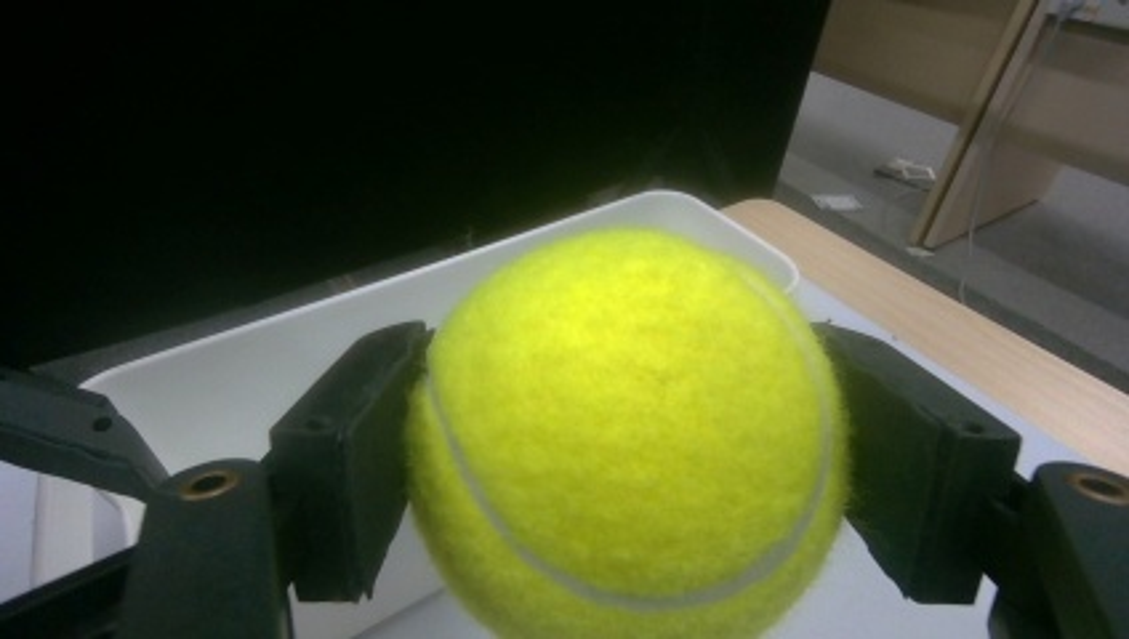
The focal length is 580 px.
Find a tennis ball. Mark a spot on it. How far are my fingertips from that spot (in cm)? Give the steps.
Where the fingertips would meet: pixel (608, 363), depth ≈ 11.2 cm
Tennis ball: pixel (629, 459), depth ≈ 7.3 cm
Forward = object depth − fingertip depth = 7.3 − 11.2 = -3.9 cm
Right of the fingertips ≈ 0.0 cm
Down from the fingertips ≈ 0.9 cm
Straight-line distance = √(forward² + right² + down²) = √((-3.9)² + 0.0² + 0.9²) = 4.0 cm
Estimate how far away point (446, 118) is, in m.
1.157
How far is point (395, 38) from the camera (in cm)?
100.4
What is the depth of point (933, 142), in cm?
208.7
